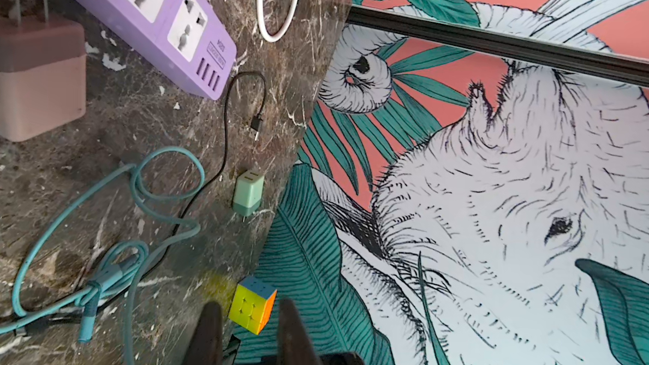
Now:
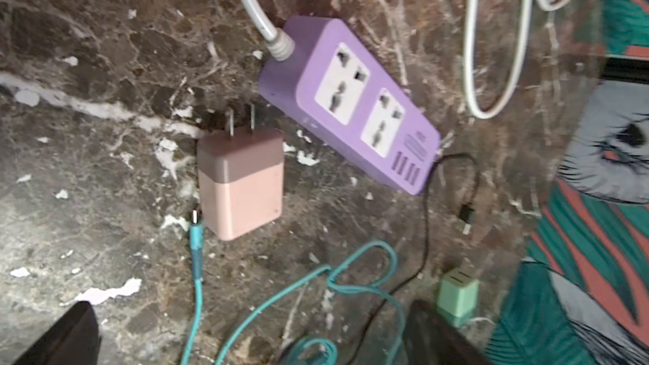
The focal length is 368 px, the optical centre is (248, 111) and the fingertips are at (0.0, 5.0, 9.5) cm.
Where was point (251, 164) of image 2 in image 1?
[43, 51]
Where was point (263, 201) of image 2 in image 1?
[63, 99]
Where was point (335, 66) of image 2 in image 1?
out of view
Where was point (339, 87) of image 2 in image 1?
out of view
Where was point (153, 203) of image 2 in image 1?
out of view
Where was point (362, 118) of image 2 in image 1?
[168, 18]
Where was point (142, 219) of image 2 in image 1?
out of view
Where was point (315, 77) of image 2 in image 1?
out of view
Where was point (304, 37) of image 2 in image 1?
out of view
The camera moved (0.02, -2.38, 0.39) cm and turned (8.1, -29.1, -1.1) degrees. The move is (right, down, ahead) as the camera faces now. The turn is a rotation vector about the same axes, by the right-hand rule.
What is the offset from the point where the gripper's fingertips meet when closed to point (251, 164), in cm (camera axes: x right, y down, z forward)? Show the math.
Match in image 1: (43, 51)
Lens distortion: small, but non-square pixels can throw off triangulation
Estimated depth ≈ 17.9 cm
Right of the camera ≈ 0.1 cm
Down from the camera ≈ 2.4 cm
From the fingertips = (right, down, depth) − fingertips = (0.1, 2.4, 17.9) − (0.0, 5.0, 9.5) = (0.1, -2.6, 8.4) cm
Between the fingers? no
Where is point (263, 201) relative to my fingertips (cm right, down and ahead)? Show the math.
Match in image 1: (63, 99)
Lens distortion: small, but non-square pixels can throw off triangulation
Estimated depth ≈ 19.0 cm
Right of the camera ≈ 0.8 cm
Down from the camera ≈ 4.4 cm
From the fingertips = (right, down, depth) − fingertips = (0.8, 4.4, 19.0) − (0.0, 5.0, 9.5) = (0.8, -0.6, 9.5) cm
Between the fingers? no
